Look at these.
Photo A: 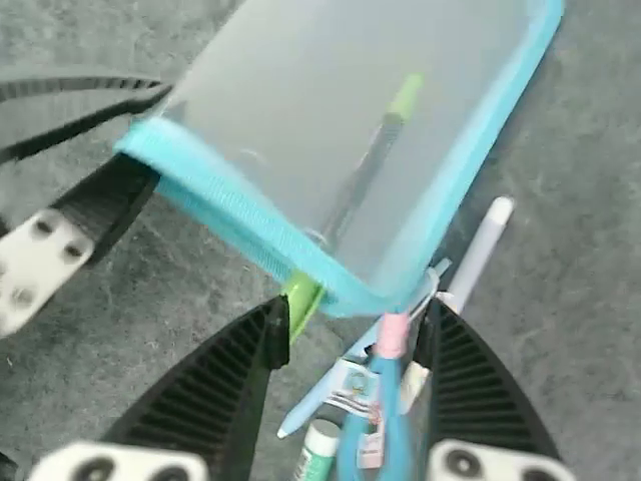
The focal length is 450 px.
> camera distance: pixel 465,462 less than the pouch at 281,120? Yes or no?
yes
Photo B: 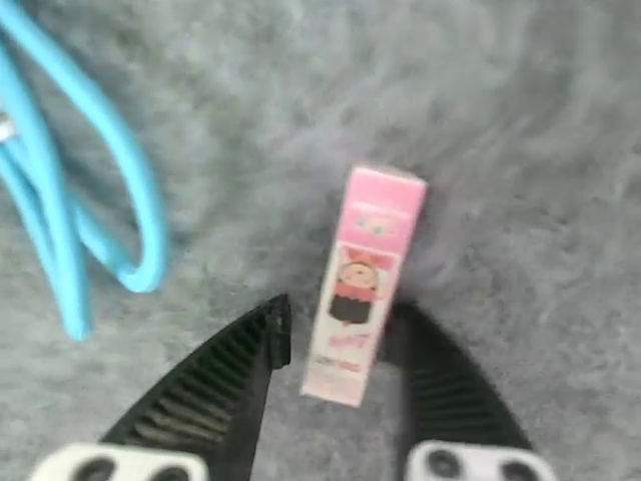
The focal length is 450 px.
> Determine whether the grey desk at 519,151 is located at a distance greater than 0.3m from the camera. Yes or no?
no
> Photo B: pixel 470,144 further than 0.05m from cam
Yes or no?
yes
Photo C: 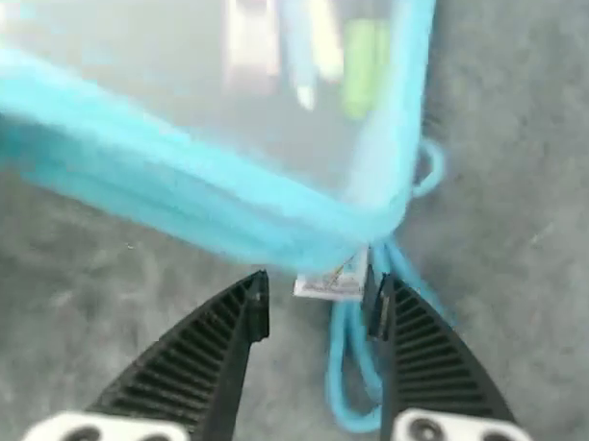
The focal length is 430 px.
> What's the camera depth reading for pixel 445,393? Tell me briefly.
Depth: 0.086m.
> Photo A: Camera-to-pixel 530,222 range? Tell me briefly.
Its depth is about 0.276m.
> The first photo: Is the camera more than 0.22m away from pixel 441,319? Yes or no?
no
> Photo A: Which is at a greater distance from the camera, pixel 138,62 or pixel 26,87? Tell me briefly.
Pixel 138,62, it's more distant.
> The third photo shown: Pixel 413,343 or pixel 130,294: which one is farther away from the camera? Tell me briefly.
Pixel 130,294 is further.
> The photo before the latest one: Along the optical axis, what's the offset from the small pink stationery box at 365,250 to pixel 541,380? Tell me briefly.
Something like 0.030m.
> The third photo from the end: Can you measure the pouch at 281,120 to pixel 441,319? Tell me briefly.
The distance is about 0.152m.
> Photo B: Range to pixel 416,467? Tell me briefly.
Roughly 0.072m from the viewpoint.
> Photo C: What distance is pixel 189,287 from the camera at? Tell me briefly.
Maybe 0.175m.
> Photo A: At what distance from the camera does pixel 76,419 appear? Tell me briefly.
About 0.267m from the camera.
